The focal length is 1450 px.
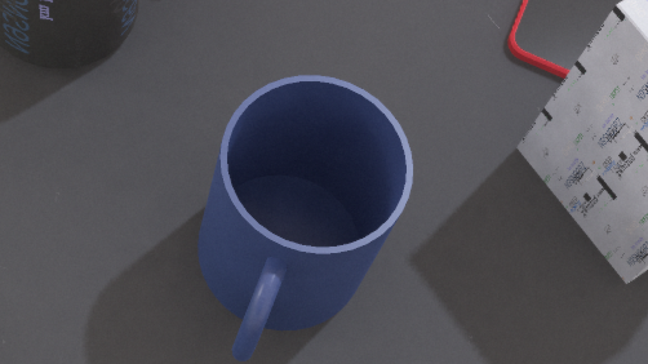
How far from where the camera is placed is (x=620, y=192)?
73.1 centimetres

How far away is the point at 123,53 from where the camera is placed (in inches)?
30.54

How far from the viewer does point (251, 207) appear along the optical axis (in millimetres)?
748

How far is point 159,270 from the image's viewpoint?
28.76 inches

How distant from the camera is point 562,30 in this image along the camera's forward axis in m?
0.818

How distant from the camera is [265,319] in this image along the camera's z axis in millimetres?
638

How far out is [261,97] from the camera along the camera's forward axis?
657 mm

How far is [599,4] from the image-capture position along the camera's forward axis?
829 millimetres
